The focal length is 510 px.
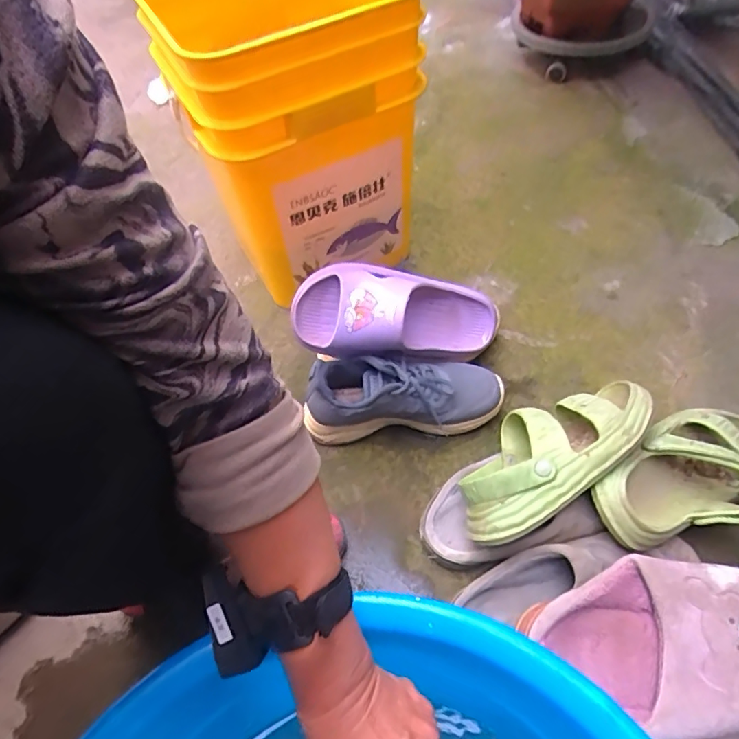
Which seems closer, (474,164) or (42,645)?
(42,645)

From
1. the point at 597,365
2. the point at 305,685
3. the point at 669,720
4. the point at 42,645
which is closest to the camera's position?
the point at 305,685

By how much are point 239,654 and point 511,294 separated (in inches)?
23.20

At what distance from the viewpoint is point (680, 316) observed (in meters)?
0.72

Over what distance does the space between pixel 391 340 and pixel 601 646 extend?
343mm

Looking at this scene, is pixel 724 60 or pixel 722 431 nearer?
pixel 722 431

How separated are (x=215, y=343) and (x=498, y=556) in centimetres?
38.9

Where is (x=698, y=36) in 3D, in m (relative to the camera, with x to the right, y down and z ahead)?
(0.740, -0.749, 1.150)

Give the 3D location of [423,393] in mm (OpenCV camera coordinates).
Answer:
(62, 28, 591)

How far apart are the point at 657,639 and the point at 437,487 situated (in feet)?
0.83

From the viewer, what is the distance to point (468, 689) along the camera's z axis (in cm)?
39.3

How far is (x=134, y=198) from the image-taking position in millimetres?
212

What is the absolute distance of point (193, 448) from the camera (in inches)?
10.87

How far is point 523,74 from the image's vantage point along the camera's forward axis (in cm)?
105.1

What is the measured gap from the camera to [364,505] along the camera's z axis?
58.7 centimetres

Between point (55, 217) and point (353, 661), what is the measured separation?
0.965 feet

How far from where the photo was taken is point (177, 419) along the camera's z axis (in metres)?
0.26

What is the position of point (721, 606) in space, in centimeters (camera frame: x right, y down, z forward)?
(29.6, 19.9, 42.9)

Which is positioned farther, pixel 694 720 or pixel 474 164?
pixel 474 164

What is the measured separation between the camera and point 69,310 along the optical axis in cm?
21.0

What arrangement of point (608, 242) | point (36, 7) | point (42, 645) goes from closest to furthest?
point (36, 7), point (42, 645), point (608, 242)

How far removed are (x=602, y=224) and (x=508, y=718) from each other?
0.77 meters

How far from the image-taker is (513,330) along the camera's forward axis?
727 mm
